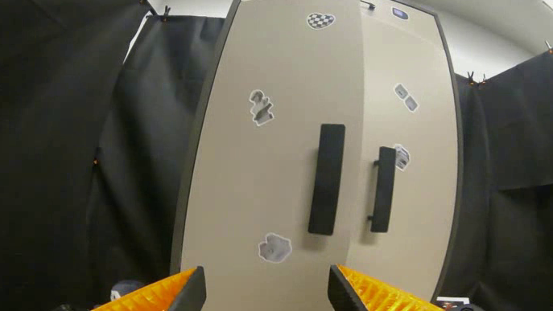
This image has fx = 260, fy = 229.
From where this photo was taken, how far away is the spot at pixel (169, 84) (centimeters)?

97.7 cm

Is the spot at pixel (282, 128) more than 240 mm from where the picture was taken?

Yes

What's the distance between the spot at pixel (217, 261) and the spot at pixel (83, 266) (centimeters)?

80.7 cm

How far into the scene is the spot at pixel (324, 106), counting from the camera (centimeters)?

31.8 cm

